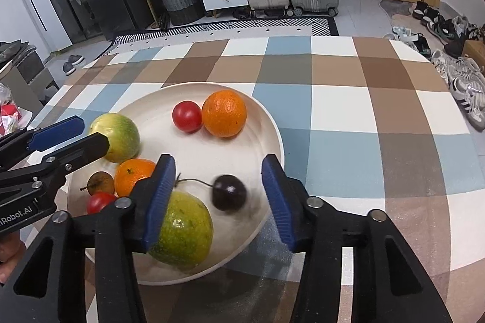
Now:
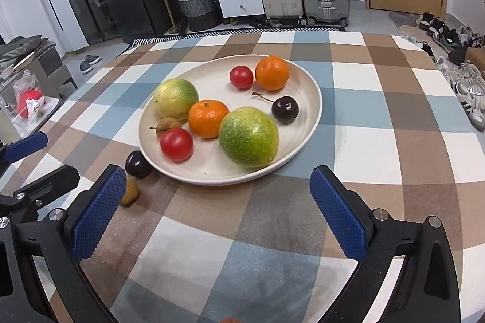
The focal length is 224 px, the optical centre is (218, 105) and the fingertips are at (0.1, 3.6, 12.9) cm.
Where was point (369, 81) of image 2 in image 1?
[360, 114]
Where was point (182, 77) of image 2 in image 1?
[124, 112]
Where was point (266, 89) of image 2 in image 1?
[216, 135]
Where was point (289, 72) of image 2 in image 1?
[246, 112]
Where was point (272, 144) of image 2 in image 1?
[204, 244]
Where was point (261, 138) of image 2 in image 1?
[191, 238]
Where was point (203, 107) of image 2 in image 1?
[127, 173]
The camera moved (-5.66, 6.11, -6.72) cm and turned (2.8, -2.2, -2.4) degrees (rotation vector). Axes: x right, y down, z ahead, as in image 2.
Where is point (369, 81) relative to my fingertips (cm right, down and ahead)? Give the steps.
Same point in image 1: (360, 114)
Lens distortion: too large to triangulate
Depth by eye ≈ 26.4 cm
Right of the camera ≈ 21.5 cm
Down from the camera ≈ -3.4 cm
Offset = (right, down, depth) - fingertips = (21.5, -3.4, 26.4) - (0.1, 3.6, 12.9) = (21.4, -7.0, 13.5) cm
Between the fingers? no
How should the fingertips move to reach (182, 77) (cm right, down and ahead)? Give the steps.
Same point in image 1: (124, 112)
Lens distortion: too large to triangulate
Depth by eye ≈ 33.4 cm
Right of the camera ≈ -5.5 cm
Down from the camera ≈ -4.3 cm
Offset = (right, down, depth) - fingertips = (-5.5, -4.3, 33.4) - (0.1, 3.6, 12.9) = (-5.6, -7.9, 20.5) cm
Between the fingers? no
